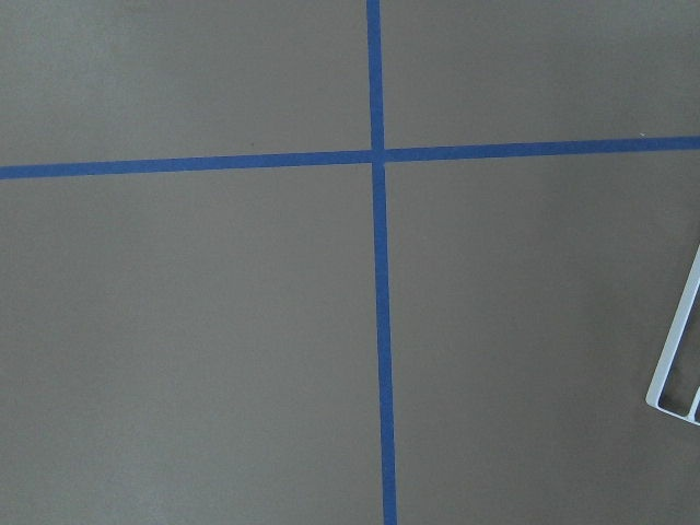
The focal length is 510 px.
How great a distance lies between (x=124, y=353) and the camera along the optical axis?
1.320ft

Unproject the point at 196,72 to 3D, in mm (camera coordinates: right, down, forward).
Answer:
(-121, -151, 399)

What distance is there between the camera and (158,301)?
1.316ft

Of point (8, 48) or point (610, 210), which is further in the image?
point (8, 48)

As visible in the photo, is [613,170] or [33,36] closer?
[613,170]

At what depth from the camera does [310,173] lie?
1.294ft

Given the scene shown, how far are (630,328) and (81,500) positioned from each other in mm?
448

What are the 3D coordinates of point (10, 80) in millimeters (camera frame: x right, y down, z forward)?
(-274, -149, 408)

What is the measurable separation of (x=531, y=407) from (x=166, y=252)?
1.003ft

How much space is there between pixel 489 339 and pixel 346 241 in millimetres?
133

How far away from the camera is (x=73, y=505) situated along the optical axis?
0.41m

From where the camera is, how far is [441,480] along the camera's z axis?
0.39 meters

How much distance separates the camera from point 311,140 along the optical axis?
15.51 inches

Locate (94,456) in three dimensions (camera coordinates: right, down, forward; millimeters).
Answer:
(-204, 153, 404)

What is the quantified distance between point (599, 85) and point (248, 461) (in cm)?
39.4

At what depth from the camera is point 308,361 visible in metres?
0.39

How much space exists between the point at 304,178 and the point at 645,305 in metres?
0.28

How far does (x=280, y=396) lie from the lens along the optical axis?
395 mm

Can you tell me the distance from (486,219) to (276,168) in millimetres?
166

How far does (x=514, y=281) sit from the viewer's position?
38.5cm
